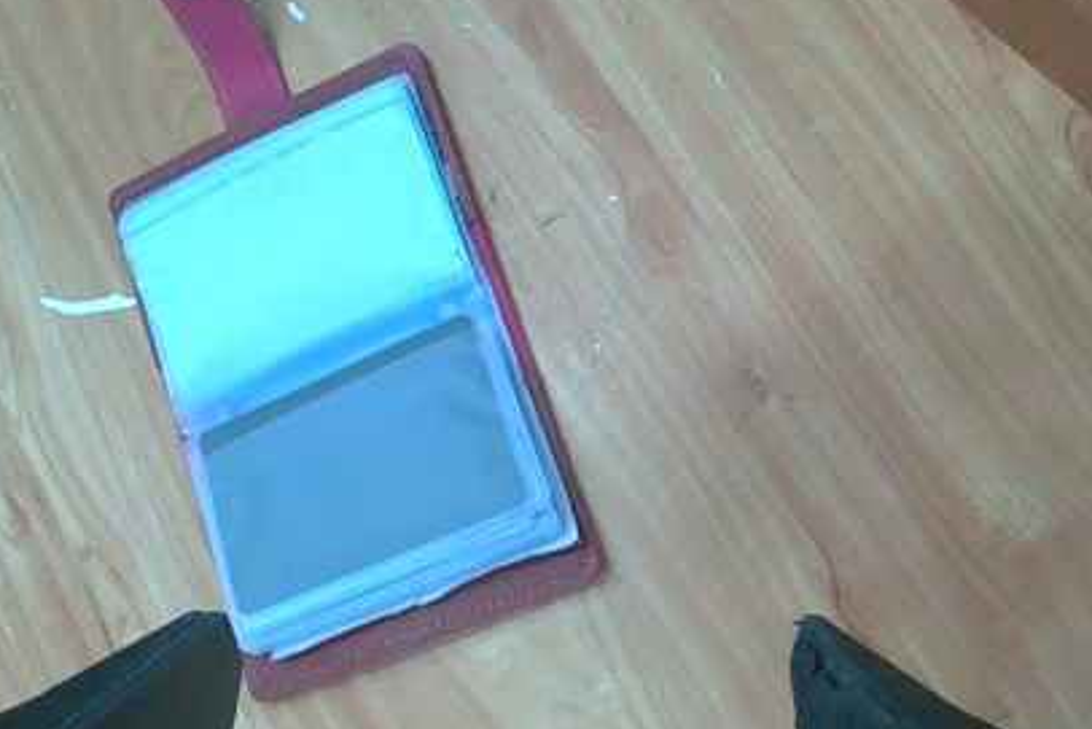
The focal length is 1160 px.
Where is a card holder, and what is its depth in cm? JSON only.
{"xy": [474, 544], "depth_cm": 29.1}
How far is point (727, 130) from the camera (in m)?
0.298
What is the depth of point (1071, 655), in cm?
26.3
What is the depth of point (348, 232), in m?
0.313
